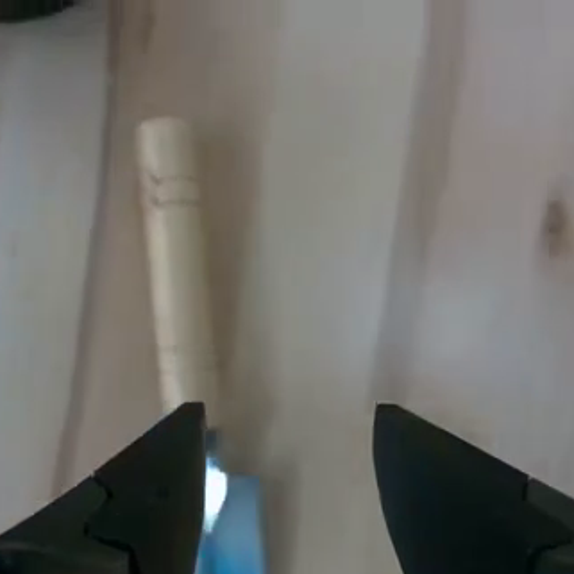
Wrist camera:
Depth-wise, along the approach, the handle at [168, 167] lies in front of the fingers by 8.0 centimetres.
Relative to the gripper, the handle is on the left.
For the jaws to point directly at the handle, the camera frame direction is up.
